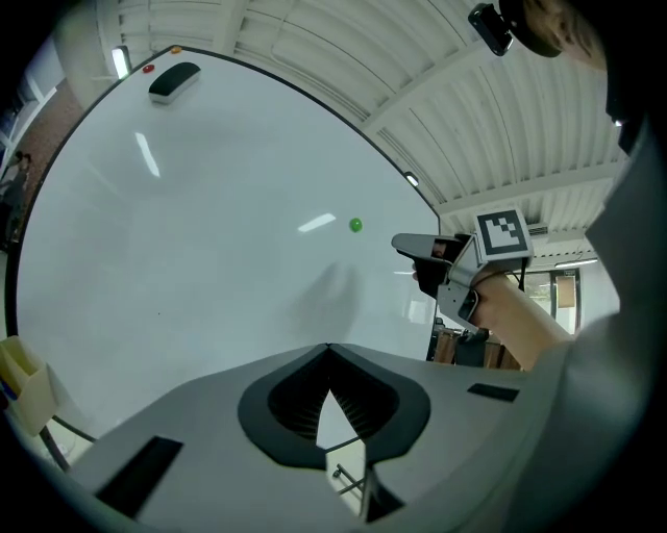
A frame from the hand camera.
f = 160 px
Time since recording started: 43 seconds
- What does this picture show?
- A wide-angle view from a gripper facing a large whiteboard with a few small coloured pieces and an eraser on it, while a hand holds another gripper device with a black-and-white marker at the right.
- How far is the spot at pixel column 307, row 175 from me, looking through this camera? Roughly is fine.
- 281 mm
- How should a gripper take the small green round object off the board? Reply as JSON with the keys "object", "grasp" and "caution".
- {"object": "small green round object", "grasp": "close the fingers gently on opposite sides and pull straight away from the board", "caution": "avoid scraping the fingertips against the board"}
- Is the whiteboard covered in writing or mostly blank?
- The whiteboard is mostly blank.
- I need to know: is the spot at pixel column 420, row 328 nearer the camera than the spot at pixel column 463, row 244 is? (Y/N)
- N
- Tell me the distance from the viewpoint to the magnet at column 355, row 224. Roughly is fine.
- 345 mm
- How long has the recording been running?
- The recording has been running for 43 seconds.
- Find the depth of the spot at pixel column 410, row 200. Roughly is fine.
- 521 mm
